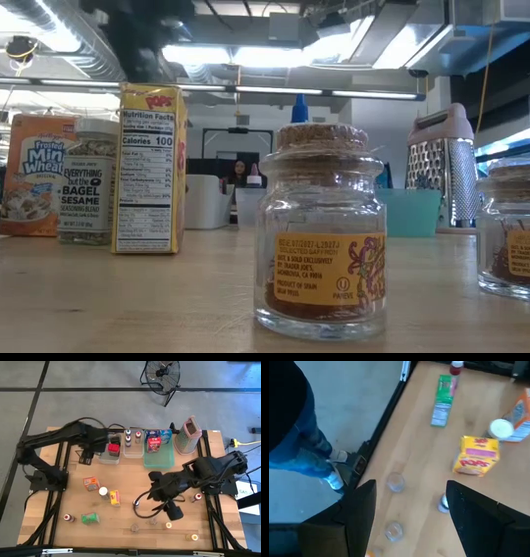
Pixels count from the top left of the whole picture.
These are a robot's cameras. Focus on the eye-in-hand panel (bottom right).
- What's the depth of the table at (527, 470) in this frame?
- 43.5 centimetres
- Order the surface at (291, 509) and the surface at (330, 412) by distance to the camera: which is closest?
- The surface at (291, 509)
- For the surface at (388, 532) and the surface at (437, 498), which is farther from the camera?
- The surface at (437, 498)
